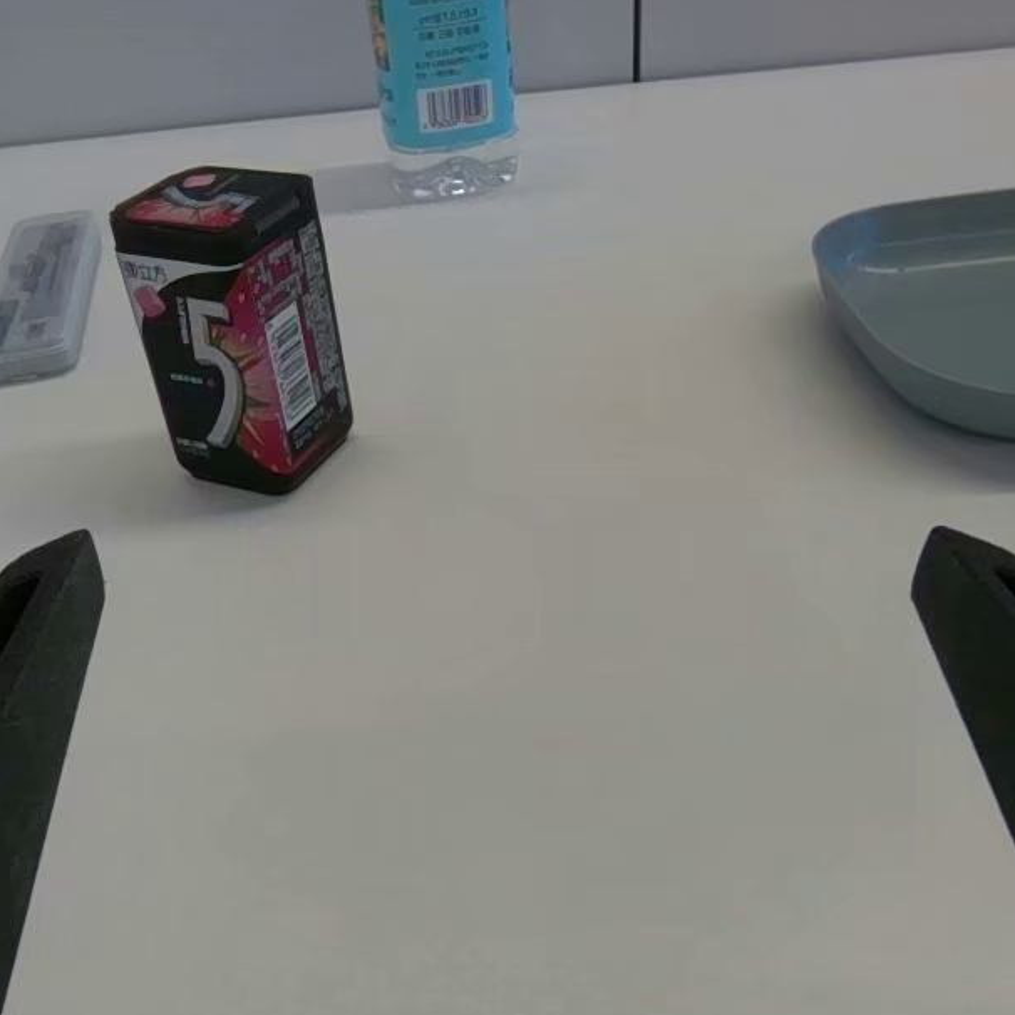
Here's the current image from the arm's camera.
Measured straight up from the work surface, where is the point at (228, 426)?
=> It's 24 millimetres up.
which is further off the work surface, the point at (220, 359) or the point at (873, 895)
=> It's the point at (220, 359).
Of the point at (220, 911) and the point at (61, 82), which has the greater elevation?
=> It's the point at (61, 82).
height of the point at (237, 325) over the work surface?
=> It's 56 millimetres up.
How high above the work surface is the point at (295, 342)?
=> Its height is 44 millimetres.
